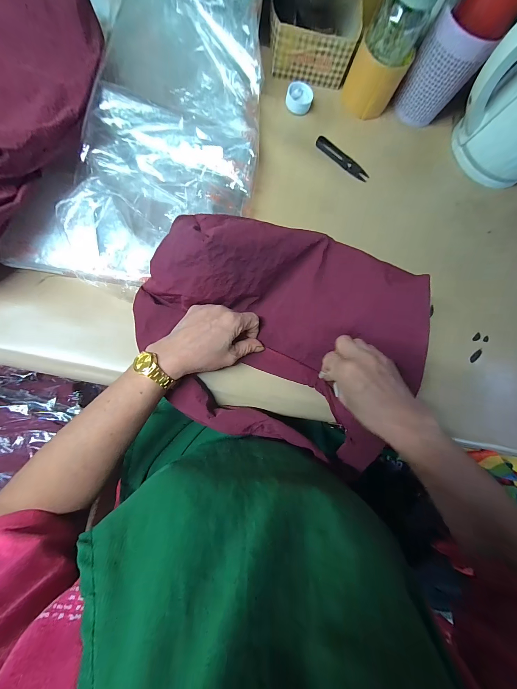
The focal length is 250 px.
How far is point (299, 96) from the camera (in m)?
0.400
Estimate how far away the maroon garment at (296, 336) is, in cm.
30.6
